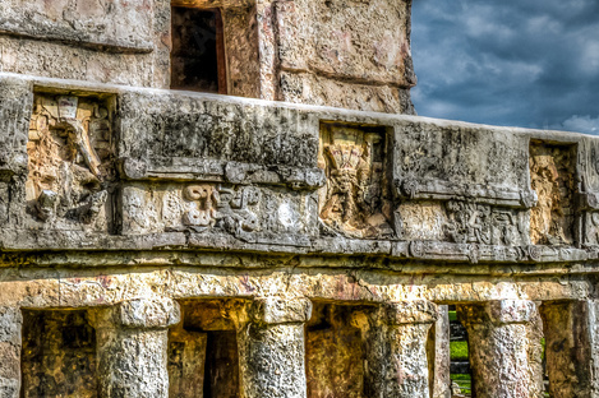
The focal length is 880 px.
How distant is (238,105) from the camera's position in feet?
17.5

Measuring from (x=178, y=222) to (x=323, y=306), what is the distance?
229 cm

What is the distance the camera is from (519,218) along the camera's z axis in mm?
6741

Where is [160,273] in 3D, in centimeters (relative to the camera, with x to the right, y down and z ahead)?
(-80, 43, 501)

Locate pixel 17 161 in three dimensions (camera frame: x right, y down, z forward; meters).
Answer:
(-1.49, -0.20, 4.53)

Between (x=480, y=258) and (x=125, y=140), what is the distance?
2769 millimetres

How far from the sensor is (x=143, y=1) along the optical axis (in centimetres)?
734

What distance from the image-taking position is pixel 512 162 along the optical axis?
6.73 metres

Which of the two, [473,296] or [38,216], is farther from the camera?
[473,296]

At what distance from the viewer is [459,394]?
40.0 feet

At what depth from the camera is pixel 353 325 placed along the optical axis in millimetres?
7024

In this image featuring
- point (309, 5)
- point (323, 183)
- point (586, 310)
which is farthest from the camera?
point (309, 5)

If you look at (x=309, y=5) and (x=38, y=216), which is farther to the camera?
(x=309, y=5)

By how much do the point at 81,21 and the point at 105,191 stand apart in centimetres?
257

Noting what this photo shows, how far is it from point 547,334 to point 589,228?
884 millimetres

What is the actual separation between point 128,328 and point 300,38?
417cm

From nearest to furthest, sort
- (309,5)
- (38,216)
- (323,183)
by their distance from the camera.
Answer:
(38,216), (323,183), (309,5)

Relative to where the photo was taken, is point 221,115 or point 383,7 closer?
point 221,115

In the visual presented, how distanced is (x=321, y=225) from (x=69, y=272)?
1764 millimetres

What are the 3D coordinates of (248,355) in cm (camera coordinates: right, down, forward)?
(-32, 95, 540)

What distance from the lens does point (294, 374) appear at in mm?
5445

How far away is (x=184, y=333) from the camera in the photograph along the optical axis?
6272 mm

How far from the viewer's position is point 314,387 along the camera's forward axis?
714 cm
